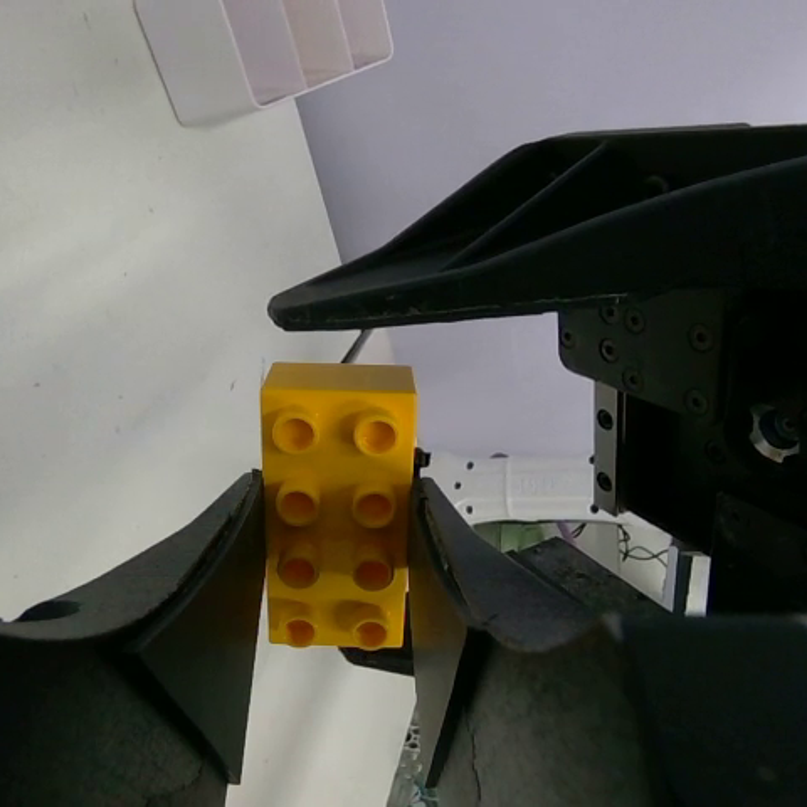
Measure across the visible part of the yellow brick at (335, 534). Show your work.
Physical size: about 6.4 cm
Endpoints: (333, 645), (339, 364)
Apparent size = sqrt((339 - 333)^2 + (645 - 364)^2) = 281 px
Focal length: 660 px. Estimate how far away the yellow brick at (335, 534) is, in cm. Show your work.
Distance from the camera = focal length * physical size / apparent size = 660 * 6.4 / 281 = 15.0 cm
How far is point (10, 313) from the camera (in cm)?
36.5
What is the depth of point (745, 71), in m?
0.577
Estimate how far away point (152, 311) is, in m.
0.472
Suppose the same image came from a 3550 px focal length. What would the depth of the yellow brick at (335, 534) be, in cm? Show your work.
Distance from the camera = focal length * physical size / apparent size = 3550 * 6.4 / 281 = 80.9 cm
